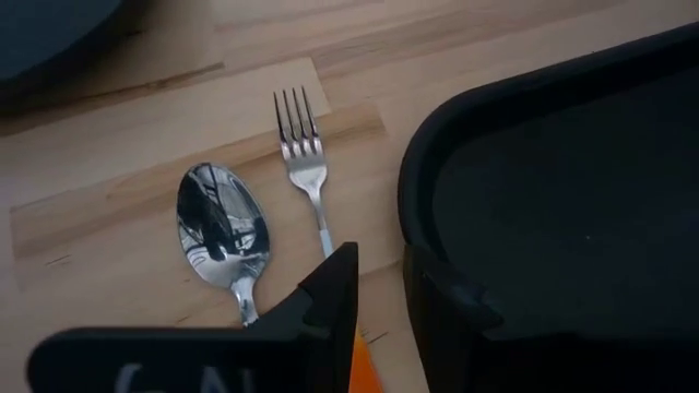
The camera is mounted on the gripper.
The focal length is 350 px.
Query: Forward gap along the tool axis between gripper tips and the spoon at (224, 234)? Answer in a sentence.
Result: The axial distance from the jaws to the spoon at (224, 234) is 56 mm.
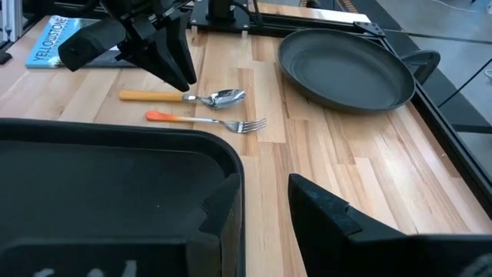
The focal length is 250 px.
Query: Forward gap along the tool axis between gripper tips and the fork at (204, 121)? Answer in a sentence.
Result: The axial distance from the jaws to the fork at (204, 121) is 254 mm.
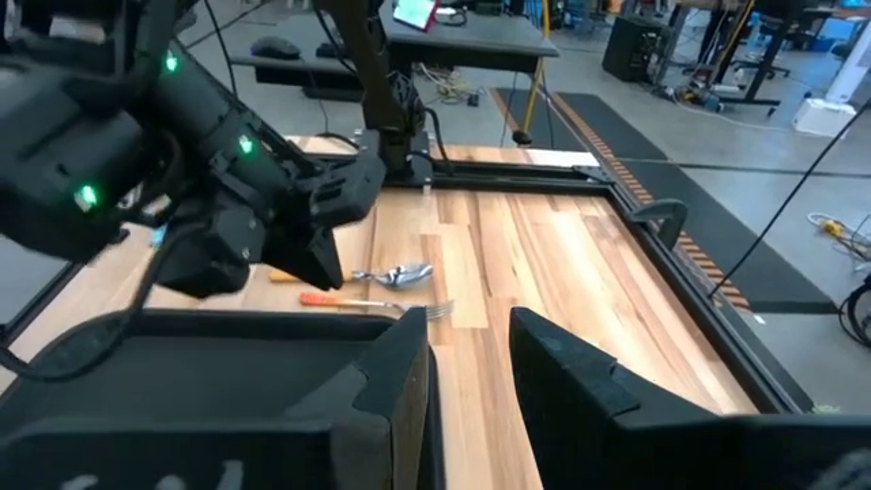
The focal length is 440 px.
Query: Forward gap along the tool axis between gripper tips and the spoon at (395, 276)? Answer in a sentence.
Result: The axial distance from the jaws to the spoon at (395, 276) is 385 mm.
